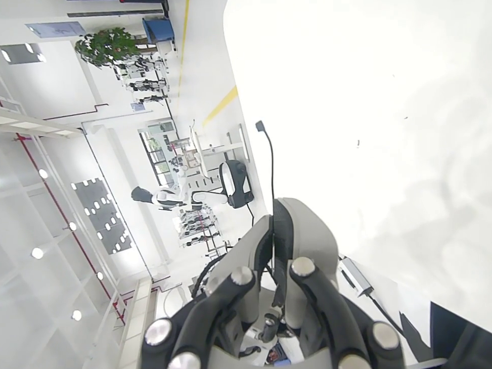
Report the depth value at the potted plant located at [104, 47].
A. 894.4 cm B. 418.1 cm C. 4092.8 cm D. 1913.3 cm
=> B. 418.1 cm
